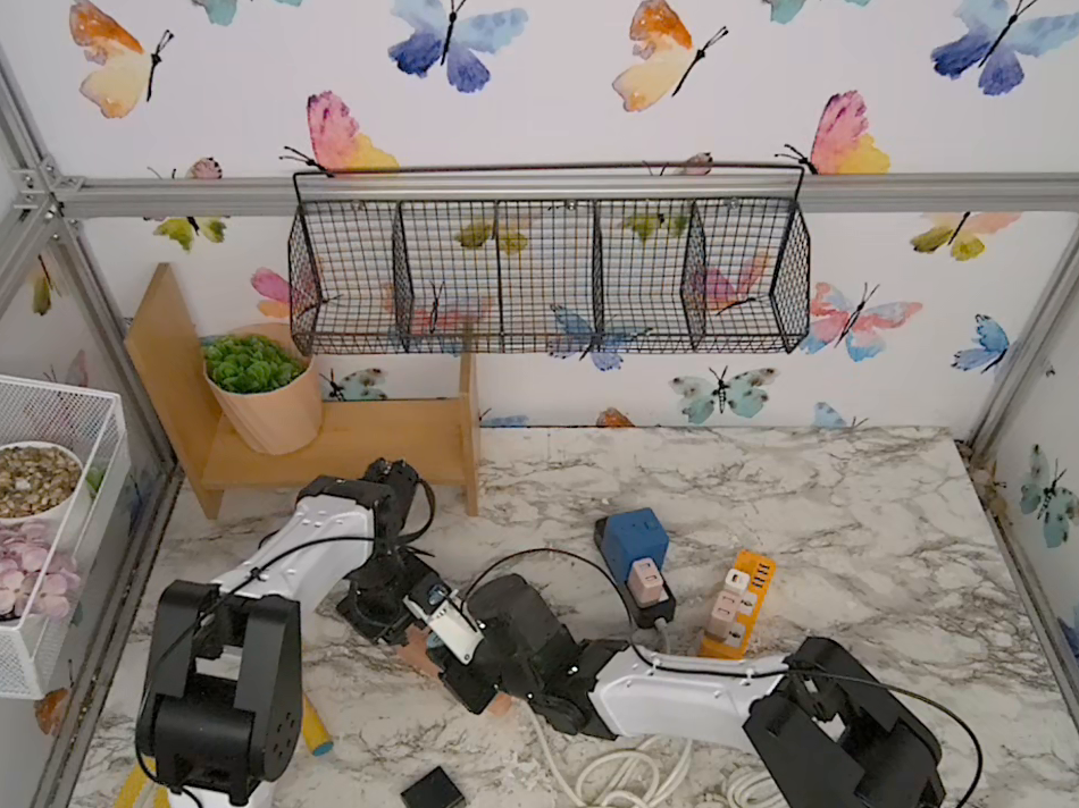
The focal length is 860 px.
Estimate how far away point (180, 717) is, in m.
0.56
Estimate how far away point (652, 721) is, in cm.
67.9
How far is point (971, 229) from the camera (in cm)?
101.8
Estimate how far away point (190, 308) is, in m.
1.09
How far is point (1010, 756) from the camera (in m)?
0.94
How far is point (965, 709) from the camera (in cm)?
97.1
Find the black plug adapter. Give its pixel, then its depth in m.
(431, 798), 0.880 m
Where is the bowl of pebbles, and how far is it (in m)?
(25, 481), 0.725 m
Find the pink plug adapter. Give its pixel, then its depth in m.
(646, 586), 0.994 m
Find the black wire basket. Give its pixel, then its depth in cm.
(718, 258), 100.1 cm
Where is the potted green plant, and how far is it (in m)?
(264, 380), 1.034 m
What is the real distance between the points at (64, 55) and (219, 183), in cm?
17.8
